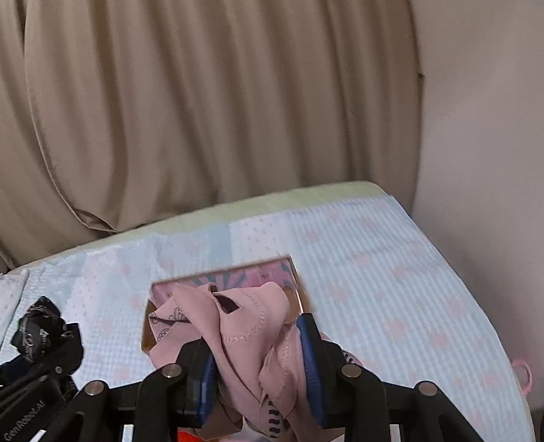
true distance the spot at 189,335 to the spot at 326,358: 7 centimeters
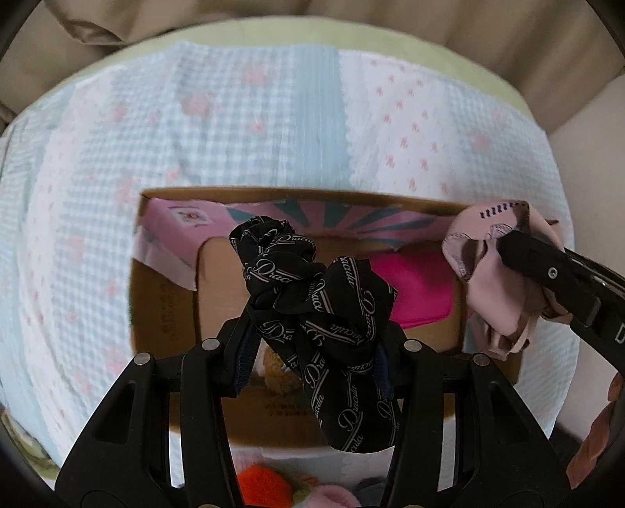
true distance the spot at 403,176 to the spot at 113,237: 36 centimeters
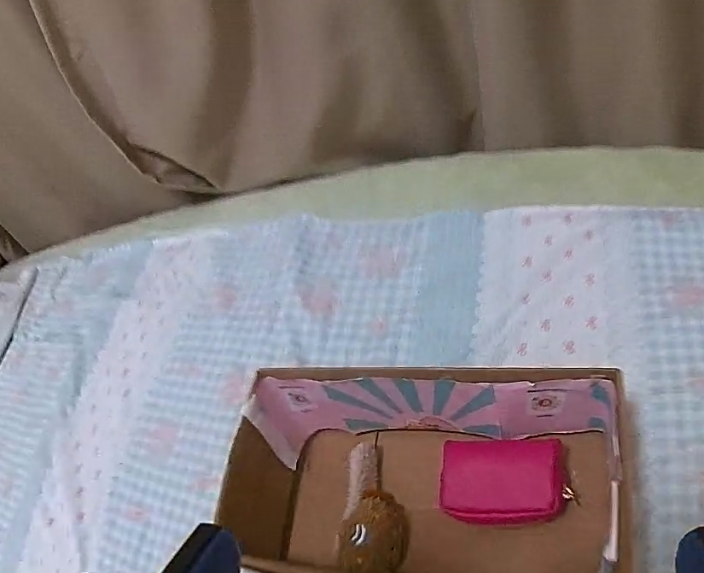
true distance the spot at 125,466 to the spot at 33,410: 28 centimeters
